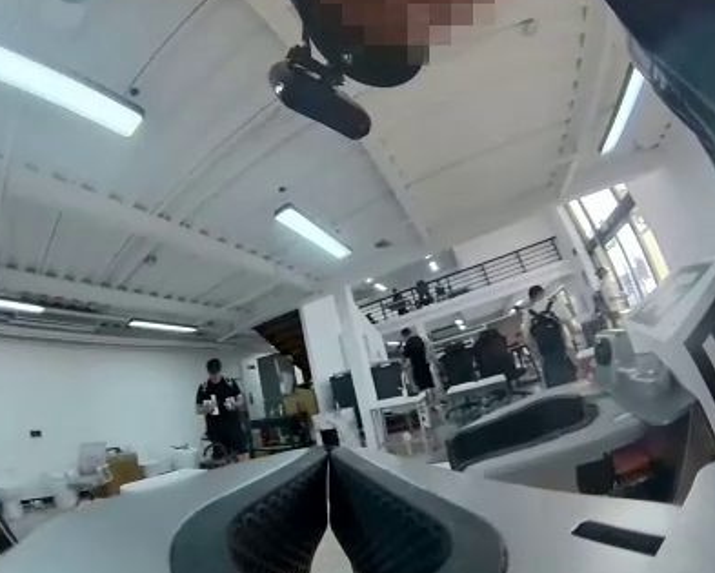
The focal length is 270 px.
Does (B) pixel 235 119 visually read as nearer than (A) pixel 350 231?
Yes

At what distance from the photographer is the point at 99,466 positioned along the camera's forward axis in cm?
224.0

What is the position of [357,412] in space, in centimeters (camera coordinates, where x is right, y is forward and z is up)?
(2.8, 396.2, -193.6)

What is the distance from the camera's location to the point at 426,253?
4020 mm

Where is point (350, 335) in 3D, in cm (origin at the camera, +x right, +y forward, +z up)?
(-10.7, 421.7, -76.4)

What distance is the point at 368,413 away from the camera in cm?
369.8

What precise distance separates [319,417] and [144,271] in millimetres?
3149

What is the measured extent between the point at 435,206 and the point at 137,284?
4.150 meters

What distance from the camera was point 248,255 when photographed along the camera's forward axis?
3.287 meters

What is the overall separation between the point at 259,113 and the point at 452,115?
1537 millimetres

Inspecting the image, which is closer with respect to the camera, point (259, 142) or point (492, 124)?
point (259, 142)

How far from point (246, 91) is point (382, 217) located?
7.069 ft

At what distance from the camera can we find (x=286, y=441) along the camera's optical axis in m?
4.066

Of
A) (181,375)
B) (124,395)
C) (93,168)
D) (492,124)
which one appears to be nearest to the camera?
(93,168)

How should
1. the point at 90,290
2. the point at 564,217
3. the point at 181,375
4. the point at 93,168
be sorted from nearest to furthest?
the point at 93,168, the point at 90,290, the point at 181,375, the point at 564,217

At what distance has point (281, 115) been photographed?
1.762m

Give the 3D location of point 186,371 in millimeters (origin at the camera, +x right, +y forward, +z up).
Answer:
(-3487, 4766, -1712)

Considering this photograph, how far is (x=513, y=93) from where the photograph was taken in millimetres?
1960

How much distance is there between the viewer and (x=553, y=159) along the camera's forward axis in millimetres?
2901

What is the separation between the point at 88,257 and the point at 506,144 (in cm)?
466.8

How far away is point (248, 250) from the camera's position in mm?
3246

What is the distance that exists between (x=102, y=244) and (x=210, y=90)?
209.2 cm

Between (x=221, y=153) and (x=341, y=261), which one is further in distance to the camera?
(x=341, y=261)
